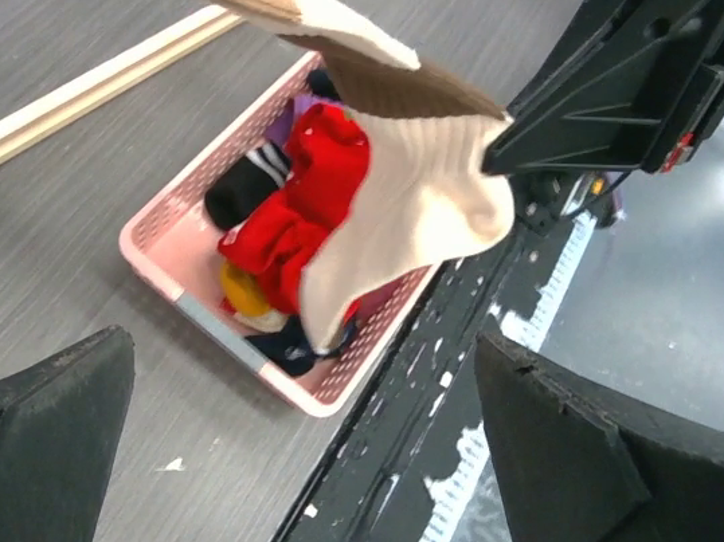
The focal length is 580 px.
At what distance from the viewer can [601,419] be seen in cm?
9.0

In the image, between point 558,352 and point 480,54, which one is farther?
point 480,54

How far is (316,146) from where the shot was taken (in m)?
0.48

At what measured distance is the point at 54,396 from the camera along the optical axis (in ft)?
0.32

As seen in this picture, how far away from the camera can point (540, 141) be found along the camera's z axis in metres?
0.25

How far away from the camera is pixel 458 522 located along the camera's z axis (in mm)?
529

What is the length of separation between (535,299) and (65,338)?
1.516ft

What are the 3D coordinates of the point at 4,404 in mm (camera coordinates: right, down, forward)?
(-56, 21, 86)

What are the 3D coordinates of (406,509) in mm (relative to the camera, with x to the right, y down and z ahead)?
(38, 209, 514)

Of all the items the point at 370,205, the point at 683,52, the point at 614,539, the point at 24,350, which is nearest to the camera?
the point at 614,539

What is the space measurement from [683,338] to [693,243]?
0.434ft

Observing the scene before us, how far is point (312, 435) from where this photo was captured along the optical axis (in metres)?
0.50

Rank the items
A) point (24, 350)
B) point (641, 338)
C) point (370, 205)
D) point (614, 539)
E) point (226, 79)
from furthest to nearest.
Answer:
point (641, 338) → point (226, 79) → point (24, 350) → point (370, 205) → point (614, 539)

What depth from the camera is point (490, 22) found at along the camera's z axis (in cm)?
74.6

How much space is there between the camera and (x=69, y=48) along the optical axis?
524 mm

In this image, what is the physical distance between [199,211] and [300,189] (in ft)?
0.34

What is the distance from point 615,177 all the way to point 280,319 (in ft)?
1.55

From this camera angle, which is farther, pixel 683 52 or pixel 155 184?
pixel 155 184

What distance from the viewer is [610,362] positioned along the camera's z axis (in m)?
0.65

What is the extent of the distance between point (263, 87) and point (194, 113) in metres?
0.08

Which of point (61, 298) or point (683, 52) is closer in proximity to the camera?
point (683, 52)

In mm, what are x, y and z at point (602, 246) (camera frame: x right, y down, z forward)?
(276, -29, 695)

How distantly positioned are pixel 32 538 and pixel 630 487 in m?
0.09
